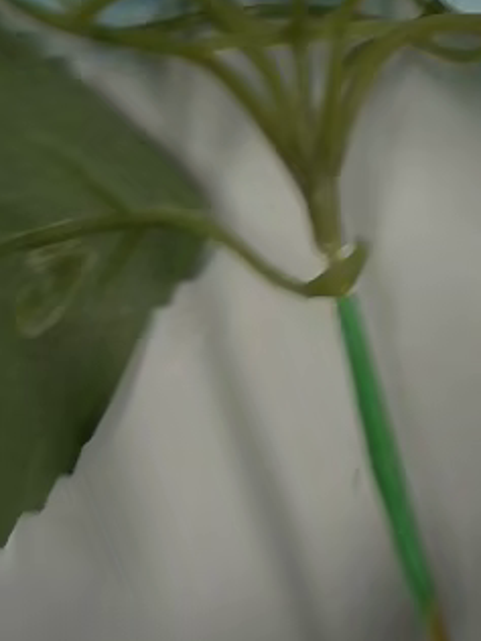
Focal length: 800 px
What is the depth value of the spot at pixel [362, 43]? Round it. 13 cm
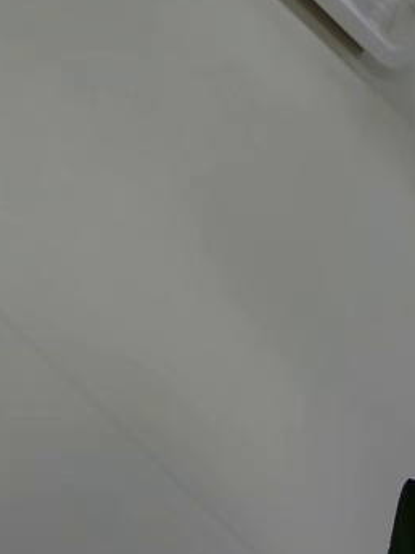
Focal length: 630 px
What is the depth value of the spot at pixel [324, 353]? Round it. 49 cm
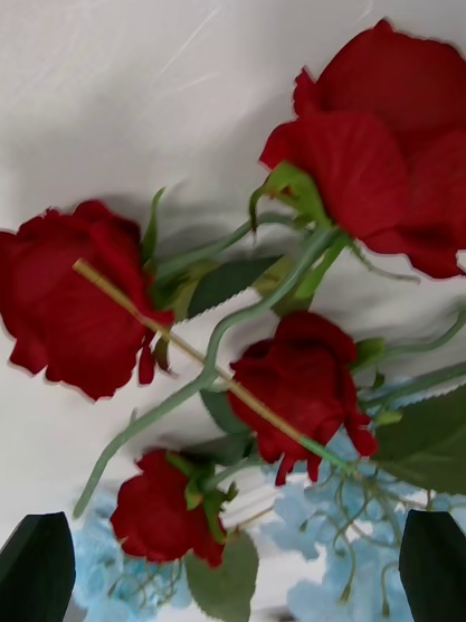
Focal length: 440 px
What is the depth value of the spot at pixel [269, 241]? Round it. 22 cm
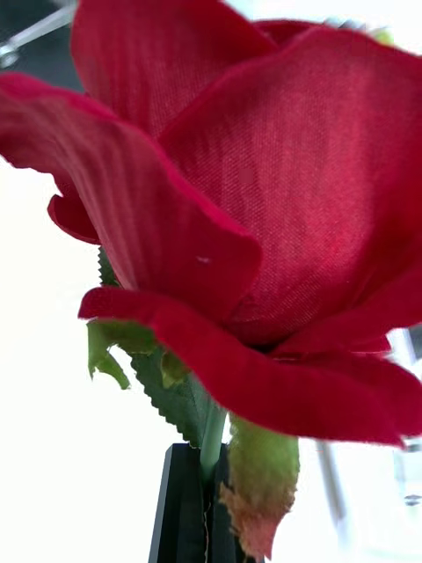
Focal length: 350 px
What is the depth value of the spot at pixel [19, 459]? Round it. 26 cm
